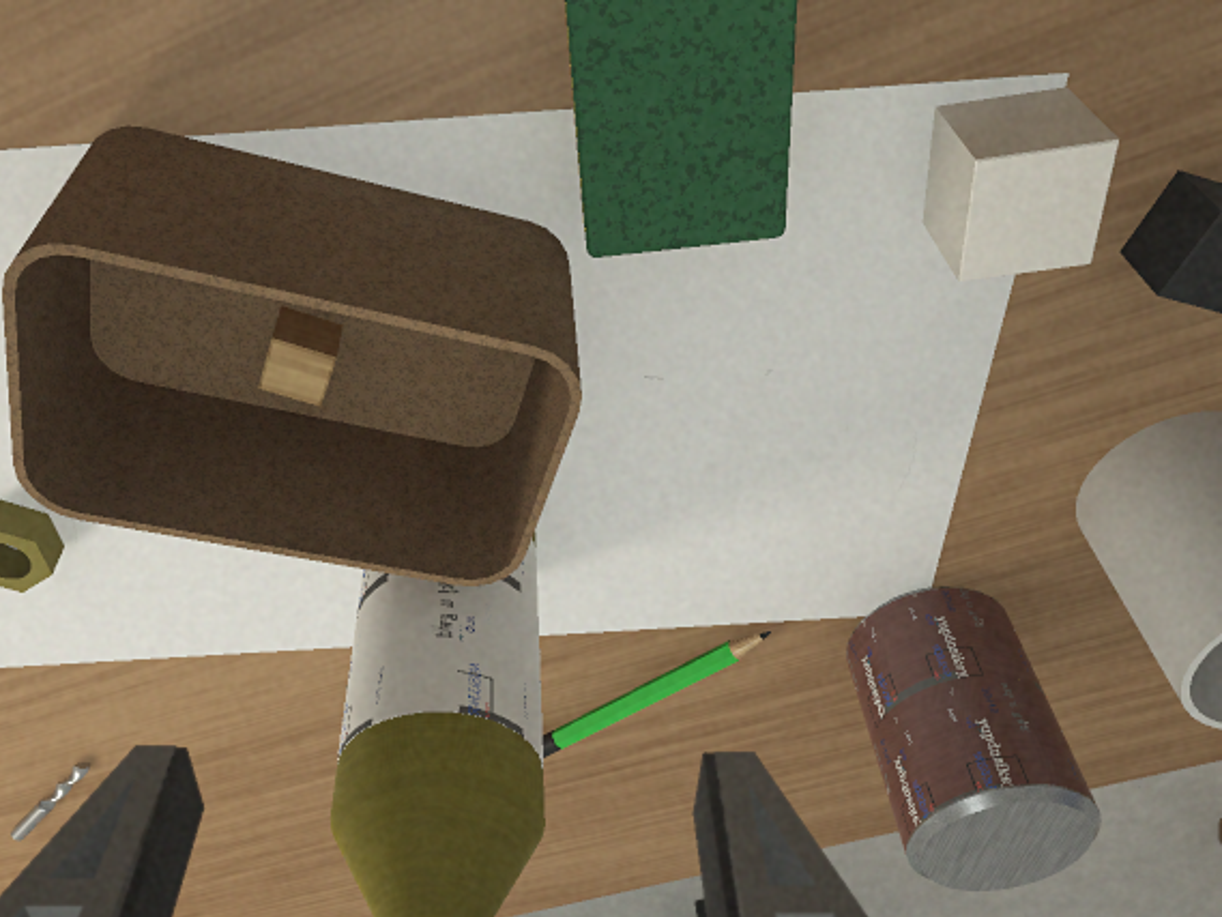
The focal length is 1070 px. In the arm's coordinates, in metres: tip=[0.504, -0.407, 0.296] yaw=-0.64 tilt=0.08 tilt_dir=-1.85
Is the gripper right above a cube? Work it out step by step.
Cube: pixel (1016, 183)
Spot straight below the gripper: (479, 54)
Offset right in the image ~ 0.155 m
Offset up in the image ~ -0.022 m
Image right, in the arm's axes = (cos(yaw), sin(yaw)) = (cos(-0.64), sin(-0.64)) = (0.802, -0.597)
Image up, in the arm's axes = (-sin(yaw), cos(yaw)) = (0.597, 0.802)
Move = offset right * image right + offset up * image up = 0.155 * (0.802, -0.597) + (-0.022) * (0.597, 0.802) = (0.111, -0.110) m
Goal = tip + move = (0.504, -0.407) + (0.111, -0.110) = (0.615, -0.517) m
Distance to move = sqrt(0.111**2 + (-0.110)**2) = 0.156 m
Lined up (within 0.02 m)? 0.156 >= 0.02, so no
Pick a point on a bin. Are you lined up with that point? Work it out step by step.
Bin: pixel (187, 359)
Spot straight below the gripper: (479, 54)
Offset right in the image ~ -0.107 m
Offset up in the image ~ -0.106 m
Image right, in the arm's axes = (cos(yaw), sin(yaw)) = (cos(-0.64), sin(-0.64)) = (0.802, -0.597)
Image up, in the arm's axes = (-sin(yaw), cos(yaw)) = (0.597, 0.802)
Move = offset right * image right + offset up * image up = -0.107 * (0.802, -0.597) + (-0.106) * (0.597, 0.802) = (-0.149, -0.021) m
Goal = tip + move = (0.504, -0.407) + (-0.149, -0.021) = (0.355, -0.428) m
Distance to move = sqrt((-0.149)**2 + (-0.021)**2) = 0.150 m
Lined up (within 0.02 m)? 0.150 >= 0.02, so no
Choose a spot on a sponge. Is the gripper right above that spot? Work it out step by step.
Sponge: pixel (681, 121)
Spot straight below the gripper: (479, 54)
Offset right in the image ~ 0.059 m
Offset up in the image ~ -0.010 m
Image right, in the arm's axes = (cos(yaw), sin(yaw)) = (cos(-0.64), sin(-0.64)) = (0.802, -0.597)
Image up, in the arm's axes = (-sin(yaw), cos(yaw)) = (0.597, 0.802)
Move = offset right * image right + offset up * image up = 0.059 * (0.802, -0.597) + (-0.010) * (0.597, 0.802) = (0.041, -0.043) m
Goal = tip + move = (0.504, -0.407) + (0.041, -0.043) = (0.545, -0.450) m
Distance to move = sqrt(0.041**2 + (-0.043)**2) = 0.059 m
Lined up (within 0.02 m)? 0.059 >= 0.02, so no
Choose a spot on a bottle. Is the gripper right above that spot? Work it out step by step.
Bottle: pixel (441, 778)
Spot straight below the gripper: (479, 54)
Offset right in the image ~ -0.013 m
Offset up in the image ~ -0.163 m
Image right, in the arm's axes = (cos(yaw), sin(yaw)) = (cos(-0.64), sin(-0.64)) = (0.802, -0.597)
Image up, in the arm's axes = (-sin(yaw), cos(yaw)) = (0.597, 0.802)
Move = offset right * image right + offset up * image up = -0.013 * (0.802, -0.597) + (-0.163) * (0.597, 0.802) = (-0.108, -0.123) m
Goal = tip + move = (0.504, -0.407) + (-0.108, -0.123) = (0.396, -0.530) m
Distance to move = sqrt((-0.108)**2 + (-0.123)**2) = 0.164 m
Lined up (within 0.02 m)? 0.164 >= 0.02, so no
